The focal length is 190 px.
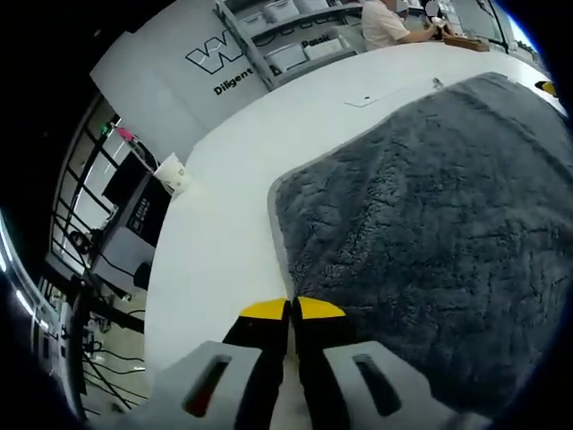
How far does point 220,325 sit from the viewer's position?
0.462 feet

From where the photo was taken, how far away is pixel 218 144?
0.514 meters

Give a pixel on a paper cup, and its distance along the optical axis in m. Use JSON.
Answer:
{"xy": [173, 173], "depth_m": 0.377}

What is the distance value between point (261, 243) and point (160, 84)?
2547mm

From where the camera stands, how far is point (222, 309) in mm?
151

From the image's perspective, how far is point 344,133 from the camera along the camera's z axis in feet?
0.760

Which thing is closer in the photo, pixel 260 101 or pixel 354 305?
pixel 354 305

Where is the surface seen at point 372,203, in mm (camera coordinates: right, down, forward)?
(63, -8, 136)

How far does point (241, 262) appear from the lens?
0.178 metres

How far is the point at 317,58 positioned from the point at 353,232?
2193 mm

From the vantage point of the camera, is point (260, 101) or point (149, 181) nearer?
point (260, 101)

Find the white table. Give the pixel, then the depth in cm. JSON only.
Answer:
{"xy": [224, 206], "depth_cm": 25.9}

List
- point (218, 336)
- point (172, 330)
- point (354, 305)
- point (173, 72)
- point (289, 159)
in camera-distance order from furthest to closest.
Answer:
point (173, 72)
point (289, 159)
point (172, 330)
point (218, 336)
point (354, 305)

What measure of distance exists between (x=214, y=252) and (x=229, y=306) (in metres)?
0.077

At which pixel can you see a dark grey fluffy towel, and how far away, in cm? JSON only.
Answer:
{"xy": [430, 242], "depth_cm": 9.8}

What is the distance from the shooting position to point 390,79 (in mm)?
296

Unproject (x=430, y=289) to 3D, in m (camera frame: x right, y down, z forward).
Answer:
(0.081, 0.043, 0.080)

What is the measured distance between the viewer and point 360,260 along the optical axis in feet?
0.382

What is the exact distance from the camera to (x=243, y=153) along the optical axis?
13.92 inches

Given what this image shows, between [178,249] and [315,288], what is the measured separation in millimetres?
234
